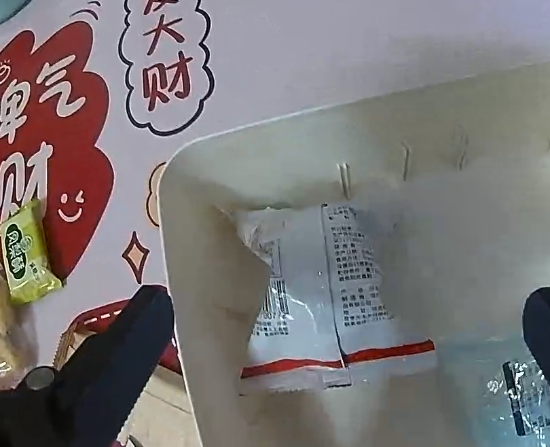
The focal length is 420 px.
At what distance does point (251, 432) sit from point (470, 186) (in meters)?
0.186

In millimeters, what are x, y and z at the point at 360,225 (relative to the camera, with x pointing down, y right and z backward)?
(1, 39, -190)

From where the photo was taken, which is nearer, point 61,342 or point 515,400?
point 515,400

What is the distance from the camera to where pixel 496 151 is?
0.747 feet

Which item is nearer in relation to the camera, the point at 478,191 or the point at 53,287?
the point at 478,191

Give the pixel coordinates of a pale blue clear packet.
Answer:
(523, 433)

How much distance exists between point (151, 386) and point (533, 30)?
0.377m

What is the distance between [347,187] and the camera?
0.775ft

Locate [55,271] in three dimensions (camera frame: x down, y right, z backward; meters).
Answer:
(0.039, -0.163, -0.278)

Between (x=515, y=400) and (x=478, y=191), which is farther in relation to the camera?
(x=478, y=191)

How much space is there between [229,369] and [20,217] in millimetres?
209

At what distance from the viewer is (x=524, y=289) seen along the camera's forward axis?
0.210 m

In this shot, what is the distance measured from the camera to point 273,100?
0.285 m

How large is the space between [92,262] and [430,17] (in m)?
0.314

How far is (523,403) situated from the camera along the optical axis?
6.60 inches

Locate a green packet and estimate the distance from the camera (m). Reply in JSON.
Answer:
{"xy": [28, 256], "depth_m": 0.267}

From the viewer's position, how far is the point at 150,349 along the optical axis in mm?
102

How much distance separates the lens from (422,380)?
0.686ft

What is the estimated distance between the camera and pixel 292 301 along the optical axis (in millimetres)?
179
